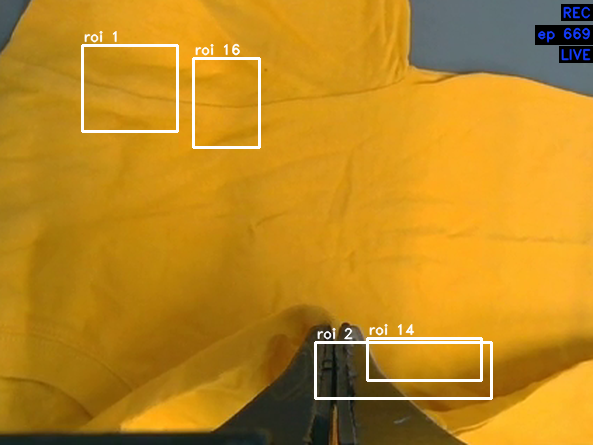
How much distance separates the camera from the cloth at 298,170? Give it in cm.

29.4 centimeters

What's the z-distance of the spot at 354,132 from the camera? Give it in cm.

30.7 centimeters

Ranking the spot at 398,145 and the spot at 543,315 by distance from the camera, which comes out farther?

The spot at 543,315

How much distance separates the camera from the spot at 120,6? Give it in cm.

24.9 centimeters

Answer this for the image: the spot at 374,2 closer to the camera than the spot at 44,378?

No

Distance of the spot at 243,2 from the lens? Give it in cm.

27.5 centimeters

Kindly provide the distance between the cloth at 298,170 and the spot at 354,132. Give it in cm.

4.1 centimeters

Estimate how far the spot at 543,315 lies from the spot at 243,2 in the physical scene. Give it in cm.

29.1 centimeters

